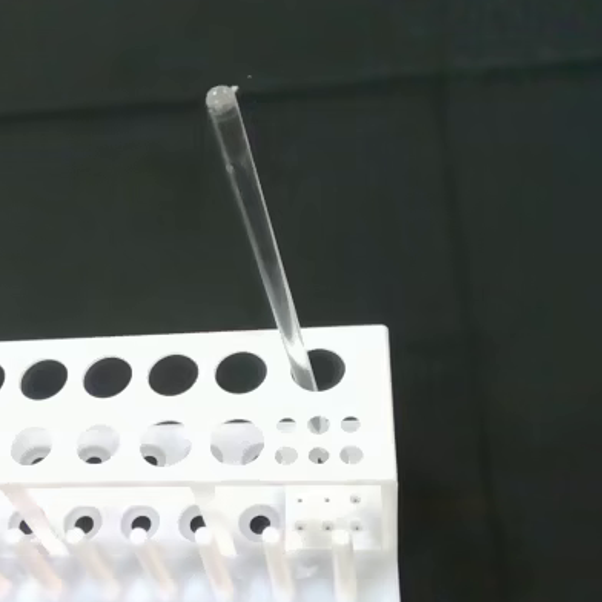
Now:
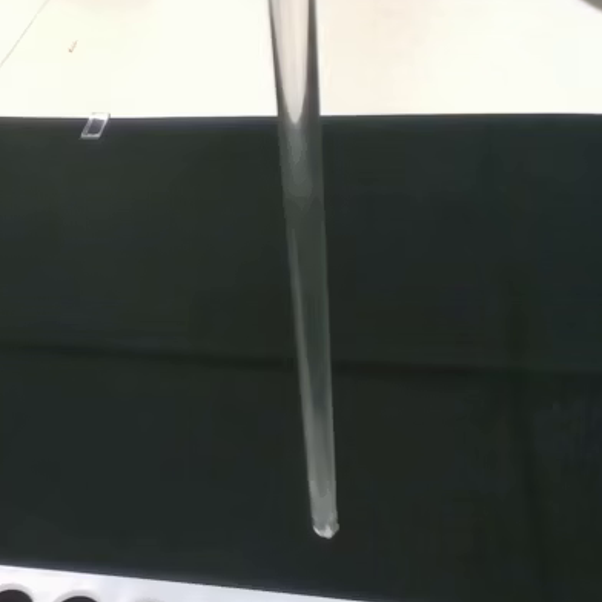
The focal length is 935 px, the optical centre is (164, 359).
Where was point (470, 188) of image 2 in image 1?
out of view
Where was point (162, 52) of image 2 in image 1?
out of view
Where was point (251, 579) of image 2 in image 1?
[204, 322]
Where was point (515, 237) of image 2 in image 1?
out of view
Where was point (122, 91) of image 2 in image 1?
out of view
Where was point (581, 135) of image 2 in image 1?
out of view
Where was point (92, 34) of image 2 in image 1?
out of view
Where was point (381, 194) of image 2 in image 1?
out of view
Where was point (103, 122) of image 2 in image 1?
out of view
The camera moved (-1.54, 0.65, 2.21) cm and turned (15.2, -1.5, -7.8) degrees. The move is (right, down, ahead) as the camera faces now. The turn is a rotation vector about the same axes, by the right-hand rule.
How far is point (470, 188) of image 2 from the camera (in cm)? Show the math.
In image 1: out of view, so can't triangulate
Depth ≈ 74.2 cm
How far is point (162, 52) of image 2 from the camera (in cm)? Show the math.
In image 1: out of view, so can't triangulate
Depth ≈ 249.4 cm
